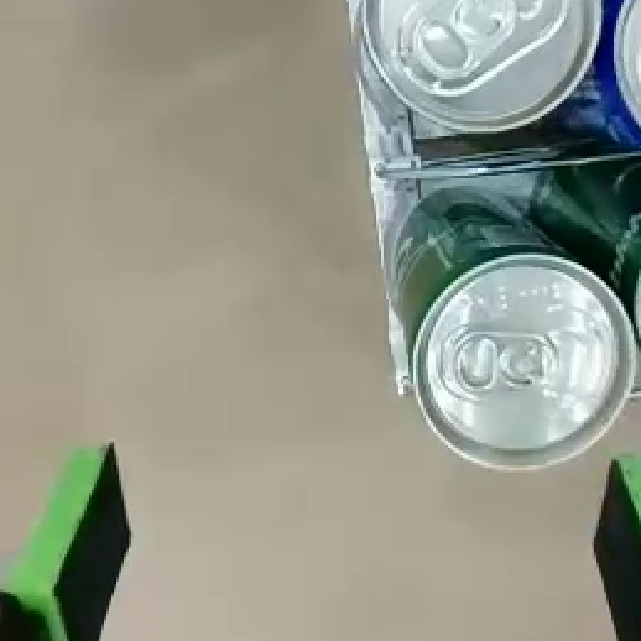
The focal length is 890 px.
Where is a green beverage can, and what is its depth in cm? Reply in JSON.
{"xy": [523, 342], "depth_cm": 19.7}
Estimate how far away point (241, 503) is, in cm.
35.7
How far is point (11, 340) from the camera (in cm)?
34.7
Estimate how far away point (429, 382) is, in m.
0.201
